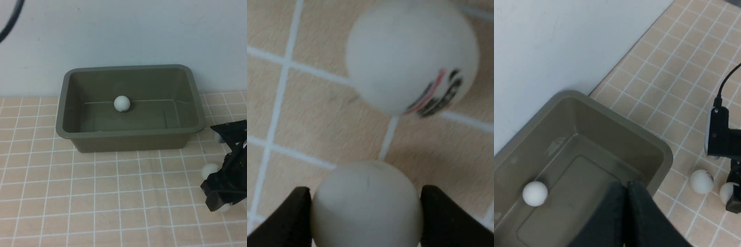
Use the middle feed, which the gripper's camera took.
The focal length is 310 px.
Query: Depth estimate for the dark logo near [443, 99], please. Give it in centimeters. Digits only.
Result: 8.7
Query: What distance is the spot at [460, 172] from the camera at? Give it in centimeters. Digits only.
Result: 12.6
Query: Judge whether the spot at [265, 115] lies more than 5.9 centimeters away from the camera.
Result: yes
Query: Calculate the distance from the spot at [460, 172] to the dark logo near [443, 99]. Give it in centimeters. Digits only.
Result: 4.9
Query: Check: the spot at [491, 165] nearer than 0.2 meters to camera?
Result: yes
